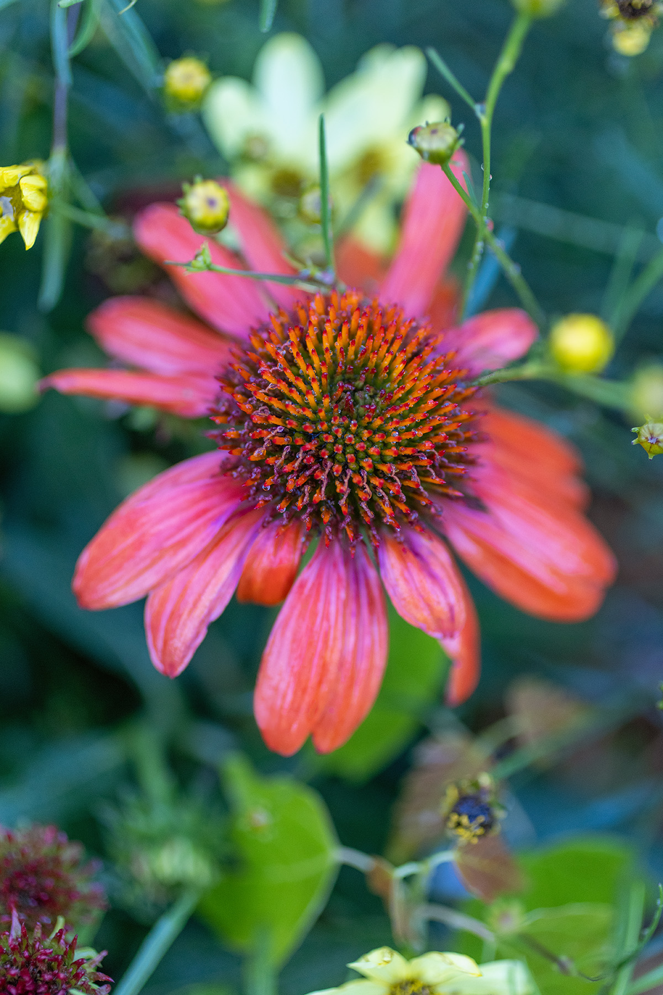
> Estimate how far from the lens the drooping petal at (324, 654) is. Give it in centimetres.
about 16.7 cm
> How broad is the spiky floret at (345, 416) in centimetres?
about 3.6 cm
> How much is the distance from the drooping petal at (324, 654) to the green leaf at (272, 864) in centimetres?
about 5.5 cm
